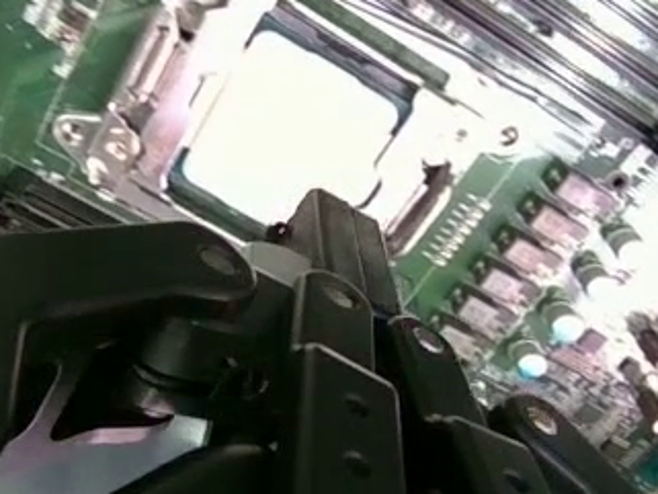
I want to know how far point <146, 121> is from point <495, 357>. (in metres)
0.121 m
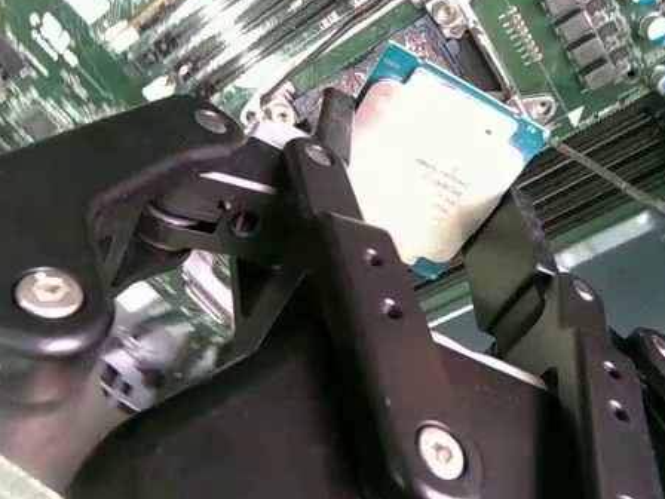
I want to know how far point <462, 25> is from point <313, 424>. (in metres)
0.165 m
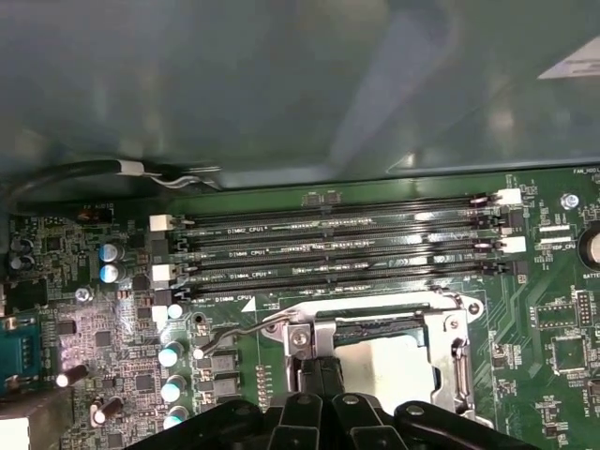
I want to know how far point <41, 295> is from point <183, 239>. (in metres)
0.070 m
